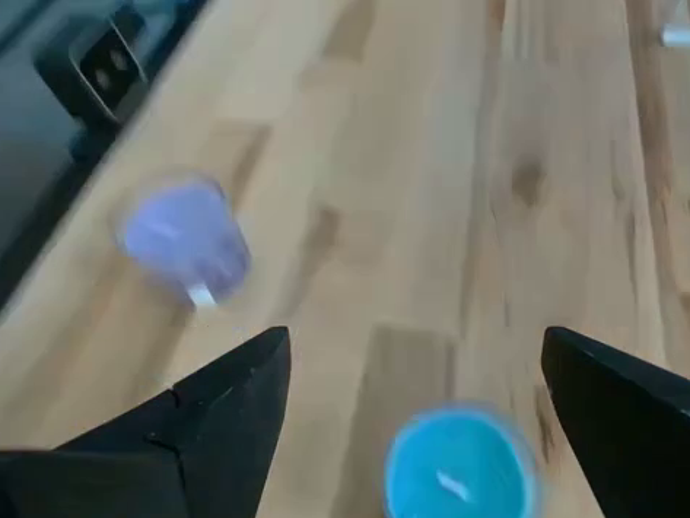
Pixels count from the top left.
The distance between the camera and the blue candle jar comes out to 155 millimeters.
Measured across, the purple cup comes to 58 millimeters.
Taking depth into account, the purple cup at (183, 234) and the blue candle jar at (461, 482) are 156 millimeters apart.
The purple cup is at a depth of 213 millimeters.
